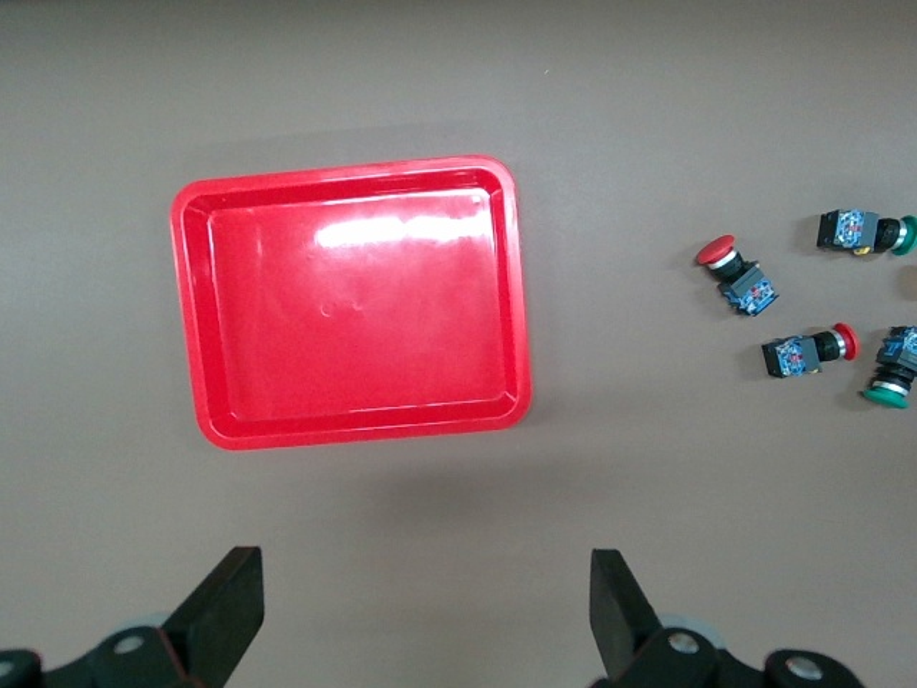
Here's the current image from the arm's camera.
**I'm about to grab the shallow red plastic tray at (351, 294). How wide is it (centimetres)?**
33.0

